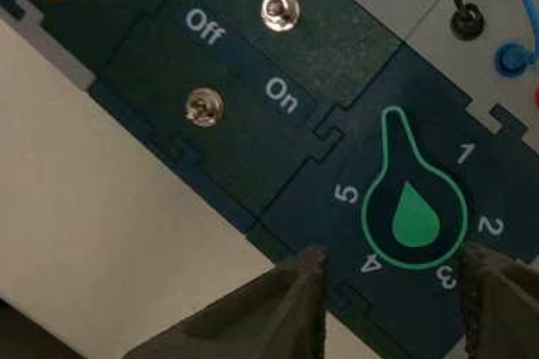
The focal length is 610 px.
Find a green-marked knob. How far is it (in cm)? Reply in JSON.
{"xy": [416, 212], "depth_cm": 23.4}
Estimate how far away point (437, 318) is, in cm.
25.6
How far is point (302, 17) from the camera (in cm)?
25.7
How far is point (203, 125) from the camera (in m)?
0.267
